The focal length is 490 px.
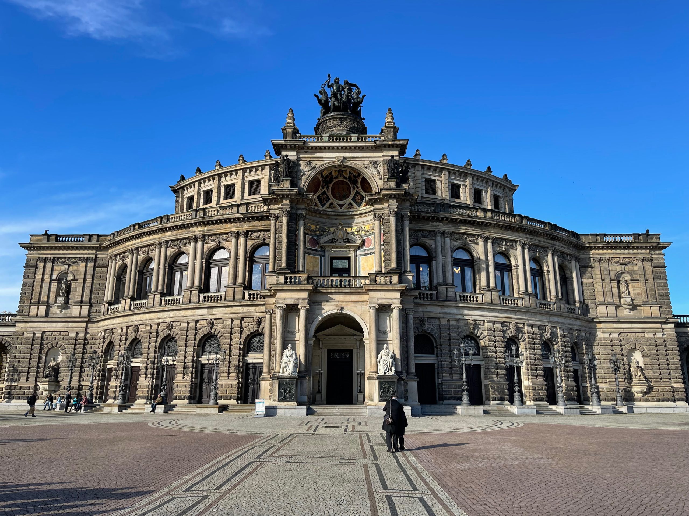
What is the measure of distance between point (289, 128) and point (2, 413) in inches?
1215

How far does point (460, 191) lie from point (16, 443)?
135 feet

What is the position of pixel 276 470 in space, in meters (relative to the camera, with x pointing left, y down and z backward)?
(1.71, 5.30, -12.27)

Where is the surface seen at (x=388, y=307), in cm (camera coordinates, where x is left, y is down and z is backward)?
(-301, 342, -3372)

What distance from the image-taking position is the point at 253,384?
39969 millimetres

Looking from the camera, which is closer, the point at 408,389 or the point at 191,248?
the point at 408,389

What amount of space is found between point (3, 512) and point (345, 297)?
26655 mm

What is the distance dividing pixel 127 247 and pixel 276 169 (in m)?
19.8

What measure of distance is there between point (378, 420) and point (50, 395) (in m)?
33.2

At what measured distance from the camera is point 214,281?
4422 centimetres

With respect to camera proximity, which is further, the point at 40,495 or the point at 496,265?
the point at 496,265

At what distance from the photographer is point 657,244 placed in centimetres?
4953

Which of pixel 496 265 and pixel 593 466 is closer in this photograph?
pixel 593 466

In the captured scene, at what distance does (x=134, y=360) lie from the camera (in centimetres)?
4412

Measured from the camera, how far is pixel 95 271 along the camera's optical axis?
166ft

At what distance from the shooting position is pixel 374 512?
869cm

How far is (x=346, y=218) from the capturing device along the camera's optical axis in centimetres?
4066

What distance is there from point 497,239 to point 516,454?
31057 millimetres

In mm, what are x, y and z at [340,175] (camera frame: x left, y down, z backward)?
(361, -6729, -40062)

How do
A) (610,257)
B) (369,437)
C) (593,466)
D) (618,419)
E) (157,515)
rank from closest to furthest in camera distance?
(157,515)
(593,466)
(369,437)
(618,419)
(610,257)

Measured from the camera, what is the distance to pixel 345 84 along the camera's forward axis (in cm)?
4616

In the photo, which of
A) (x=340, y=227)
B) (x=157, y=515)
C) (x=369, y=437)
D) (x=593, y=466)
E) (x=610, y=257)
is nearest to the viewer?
(x=157, y=515)

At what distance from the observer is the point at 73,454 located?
14734mm
